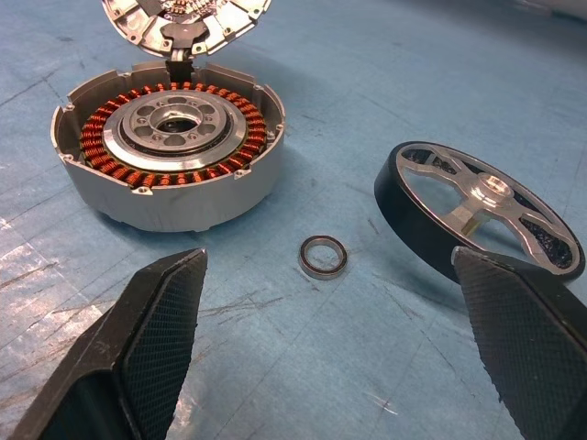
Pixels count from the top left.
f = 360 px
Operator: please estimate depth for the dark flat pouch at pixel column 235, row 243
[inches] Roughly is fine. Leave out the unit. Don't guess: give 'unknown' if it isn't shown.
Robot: unknown
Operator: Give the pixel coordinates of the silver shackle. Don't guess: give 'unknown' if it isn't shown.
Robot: unknown
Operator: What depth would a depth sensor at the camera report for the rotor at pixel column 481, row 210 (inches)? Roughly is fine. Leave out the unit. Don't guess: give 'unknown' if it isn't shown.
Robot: 6
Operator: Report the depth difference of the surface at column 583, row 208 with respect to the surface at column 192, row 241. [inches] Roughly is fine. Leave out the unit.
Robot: 2
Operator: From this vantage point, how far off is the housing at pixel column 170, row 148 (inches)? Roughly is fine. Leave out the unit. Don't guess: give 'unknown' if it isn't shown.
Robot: 6
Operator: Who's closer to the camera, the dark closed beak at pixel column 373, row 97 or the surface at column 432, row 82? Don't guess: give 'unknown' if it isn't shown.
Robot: unknown
